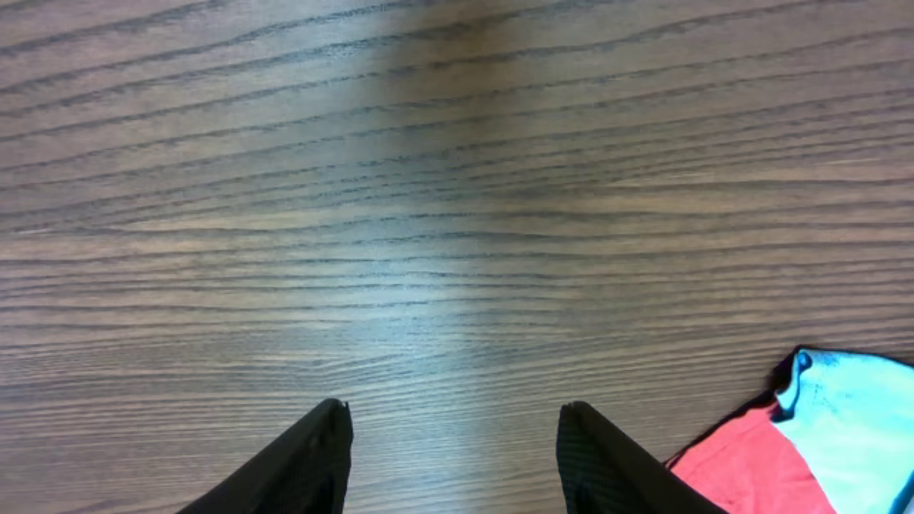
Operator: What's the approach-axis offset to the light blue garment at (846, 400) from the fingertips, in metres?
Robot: 0.093 metres forward.
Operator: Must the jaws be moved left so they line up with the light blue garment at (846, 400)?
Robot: No.
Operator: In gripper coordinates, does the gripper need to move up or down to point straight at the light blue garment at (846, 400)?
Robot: Down.
